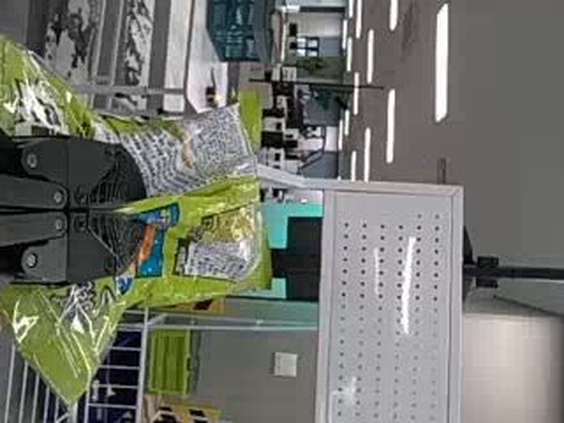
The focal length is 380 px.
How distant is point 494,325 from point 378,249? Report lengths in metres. Around 1.981 m.
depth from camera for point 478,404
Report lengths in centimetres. That's 212.8 cm.
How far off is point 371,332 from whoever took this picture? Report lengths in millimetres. 533 mm.
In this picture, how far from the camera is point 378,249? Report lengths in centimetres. Its depth is about 54.3 cm.
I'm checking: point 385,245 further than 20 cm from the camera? Yes.
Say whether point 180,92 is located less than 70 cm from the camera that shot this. No.
